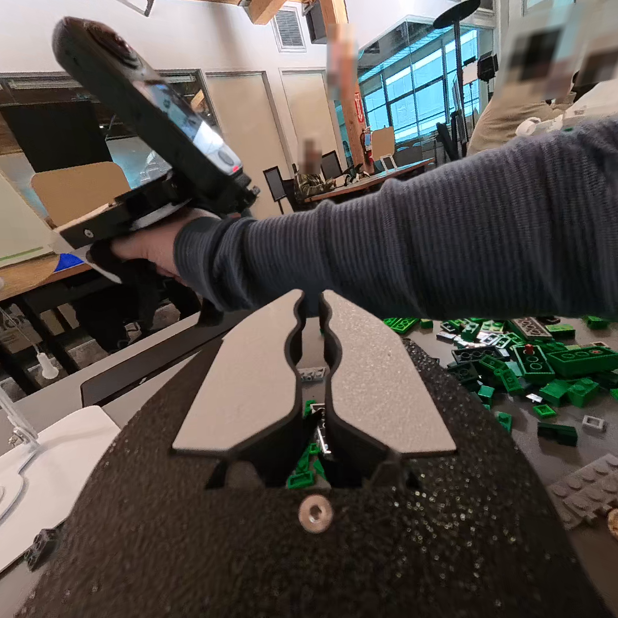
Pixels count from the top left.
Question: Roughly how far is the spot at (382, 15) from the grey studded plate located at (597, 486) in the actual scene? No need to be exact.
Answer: Roughly 549 centimetres

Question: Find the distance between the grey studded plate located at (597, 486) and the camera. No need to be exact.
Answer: Roughly 13 centimetres

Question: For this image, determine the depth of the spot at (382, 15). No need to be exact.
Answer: Roughly 384 centimetres

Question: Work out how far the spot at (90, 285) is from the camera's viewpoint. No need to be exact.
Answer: Roughly 136 centimetres

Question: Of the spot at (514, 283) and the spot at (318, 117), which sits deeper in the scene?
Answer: The spot at (318, 117)

